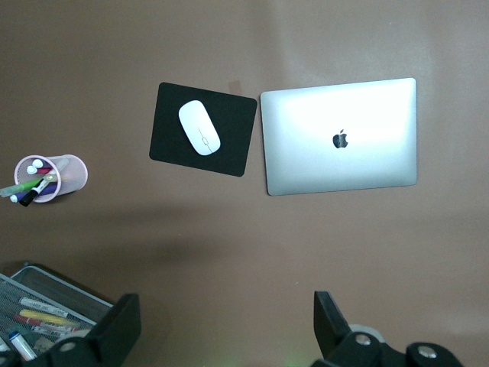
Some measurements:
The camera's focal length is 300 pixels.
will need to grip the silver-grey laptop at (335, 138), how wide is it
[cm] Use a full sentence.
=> The real width of the silver-grey laptop at (335, 138) is roughly 20.8 centimetres.
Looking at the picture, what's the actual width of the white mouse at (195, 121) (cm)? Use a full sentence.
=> In reality, the white mouse at (195, 121) is 5.5 centimetres wide.
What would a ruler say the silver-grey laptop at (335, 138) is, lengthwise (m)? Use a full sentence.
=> The longest measurement of the silver-grey laptop at (335, 138) is around 0.300 metres.
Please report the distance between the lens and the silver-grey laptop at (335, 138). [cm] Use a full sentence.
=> The silver-grey laptop at (335, 138) is at a depth of 59.1 centimetres.
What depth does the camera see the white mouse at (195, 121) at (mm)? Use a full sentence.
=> Along the camera's viewing axis, the white mouse at (195, 121) is 591 millimetres out.
